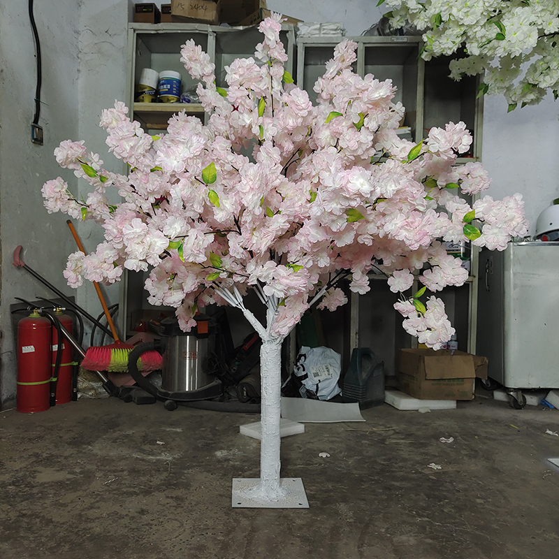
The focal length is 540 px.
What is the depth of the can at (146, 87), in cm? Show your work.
Endpoints: (149, 68), (144, 102)
Real size ≈ 19.4 cm
Apparent size = √((149 - 144)² + (102 - 68)²) = 34 px
Distance from the camera = focal length × real size / apparent size = 540 × 19.4 / 34 = 308.1 cm
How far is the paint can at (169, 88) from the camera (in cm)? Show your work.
Endpoints: (169, 70), (169, 102)
Real size ≈ 18.1 cm
Apparent size = 102 - 70 = 32 px
Distance from the camera = focal length × real size / apparent size = 540 × 18.1 / 32 = 305.4 cm
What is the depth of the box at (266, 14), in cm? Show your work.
Endpoints: (240, 21), (302, 21)
Real size ≈ 35.6 cm
Apparent size = 302 - 240 = 62 px
Distance from the camera = focal length × real size / apparent size = 540 × 35.6 / 62 = 310.1 cm
